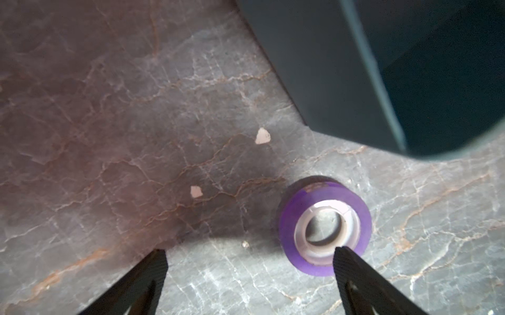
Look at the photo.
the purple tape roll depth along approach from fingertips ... 1.9 cm
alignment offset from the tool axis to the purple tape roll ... 4.5 cm to the right / 2.7 cm up
